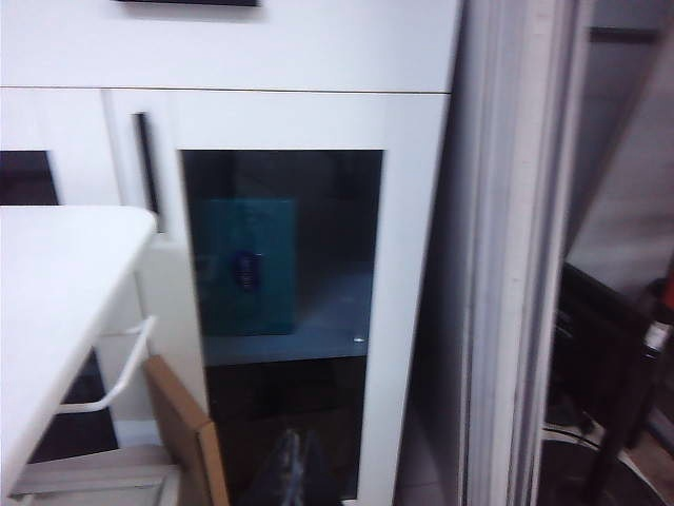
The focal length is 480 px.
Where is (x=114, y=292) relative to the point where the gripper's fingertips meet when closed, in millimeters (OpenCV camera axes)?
(-170, -5, 280)

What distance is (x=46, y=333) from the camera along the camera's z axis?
32.4cm

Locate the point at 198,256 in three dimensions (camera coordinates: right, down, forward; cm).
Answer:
(-20.0, 0.7, 66.2)

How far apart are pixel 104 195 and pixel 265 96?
0.232m

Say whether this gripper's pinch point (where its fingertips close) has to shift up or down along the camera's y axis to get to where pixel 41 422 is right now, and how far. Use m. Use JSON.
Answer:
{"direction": "down", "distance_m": 0.055}

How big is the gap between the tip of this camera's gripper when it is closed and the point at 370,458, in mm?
841

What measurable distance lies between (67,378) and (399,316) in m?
0.509

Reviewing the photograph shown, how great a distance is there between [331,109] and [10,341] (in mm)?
407

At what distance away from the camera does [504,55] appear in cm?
47.9

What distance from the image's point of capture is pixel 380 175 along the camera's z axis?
632 mm

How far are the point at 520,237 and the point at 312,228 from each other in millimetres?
271

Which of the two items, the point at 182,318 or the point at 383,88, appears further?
the point at 182,318

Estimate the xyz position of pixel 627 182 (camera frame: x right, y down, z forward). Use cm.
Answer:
(63.3, -15.3, 107.3)

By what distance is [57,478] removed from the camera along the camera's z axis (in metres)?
0.614

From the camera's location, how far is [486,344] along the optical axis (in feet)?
2.022

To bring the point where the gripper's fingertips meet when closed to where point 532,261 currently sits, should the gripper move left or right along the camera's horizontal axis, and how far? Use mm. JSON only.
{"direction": "right", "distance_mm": 225}

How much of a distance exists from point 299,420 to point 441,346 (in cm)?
30.9

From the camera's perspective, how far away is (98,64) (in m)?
0.523

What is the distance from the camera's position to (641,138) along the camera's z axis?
1.018m

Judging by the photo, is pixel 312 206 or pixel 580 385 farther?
pixel 580 385

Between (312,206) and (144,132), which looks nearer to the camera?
(144,132)

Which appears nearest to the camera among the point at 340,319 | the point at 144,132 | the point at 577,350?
the point at 144,132

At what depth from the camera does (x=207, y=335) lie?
726 mm

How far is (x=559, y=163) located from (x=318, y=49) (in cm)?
29.3

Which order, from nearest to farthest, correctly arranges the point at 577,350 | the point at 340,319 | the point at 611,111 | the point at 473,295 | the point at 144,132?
the point at 144,132
the point at 473,295
the point at 340,319
the point at 577,350
the point at 611,111

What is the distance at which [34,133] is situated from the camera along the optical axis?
1.788 ft

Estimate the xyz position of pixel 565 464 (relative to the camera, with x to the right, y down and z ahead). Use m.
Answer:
(0.514, 0.493, 1.115)
